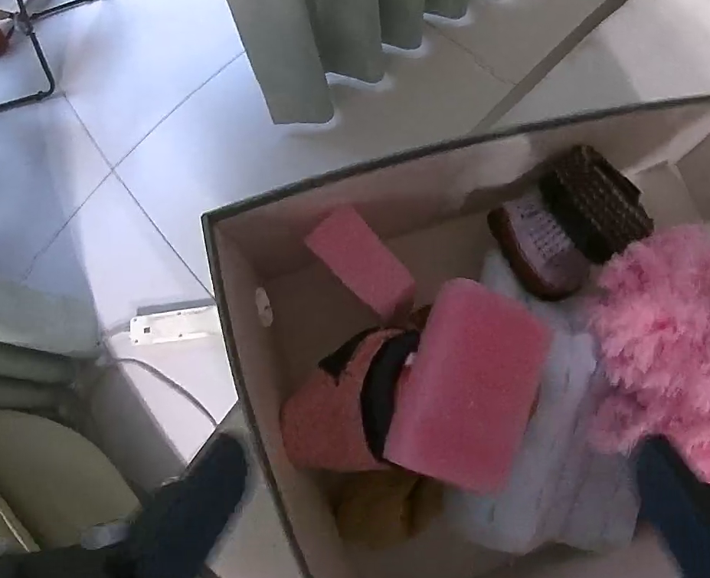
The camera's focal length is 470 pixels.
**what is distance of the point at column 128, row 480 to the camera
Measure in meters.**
0.760

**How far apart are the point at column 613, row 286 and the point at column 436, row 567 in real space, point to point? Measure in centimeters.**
16.5

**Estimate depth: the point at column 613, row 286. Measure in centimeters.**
17.1

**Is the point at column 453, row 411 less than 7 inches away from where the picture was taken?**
yes

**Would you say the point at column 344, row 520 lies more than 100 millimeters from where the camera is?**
yes

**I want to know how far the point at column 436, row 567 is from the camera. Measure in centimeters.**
21.1

